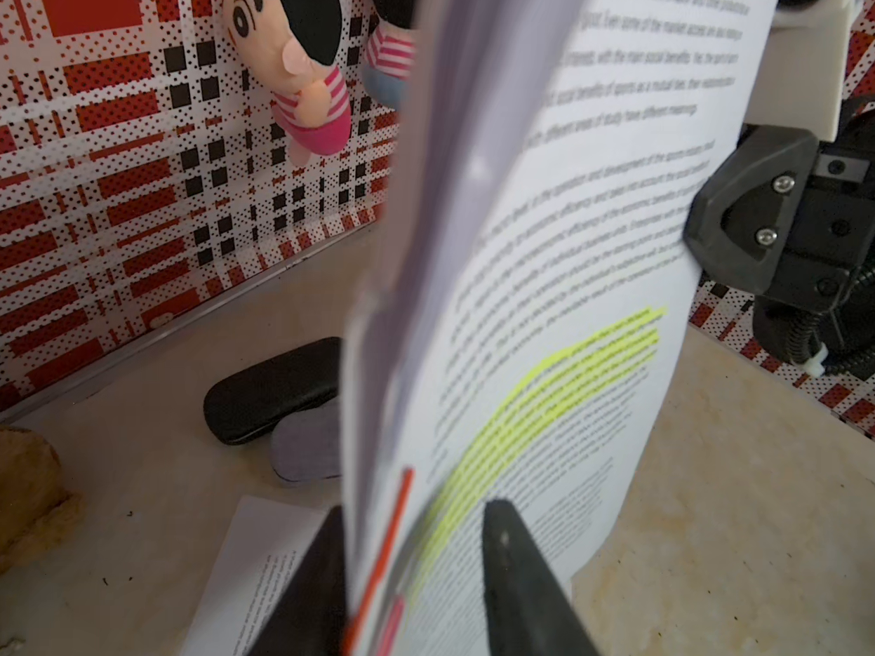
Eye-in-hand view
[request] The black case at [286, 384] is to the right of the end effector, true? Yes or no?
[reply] No.
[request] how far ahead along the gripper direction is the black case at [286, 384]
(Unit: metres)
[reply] 0.31 m.
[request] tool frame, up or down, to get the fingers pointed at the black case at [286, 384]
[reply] Down.
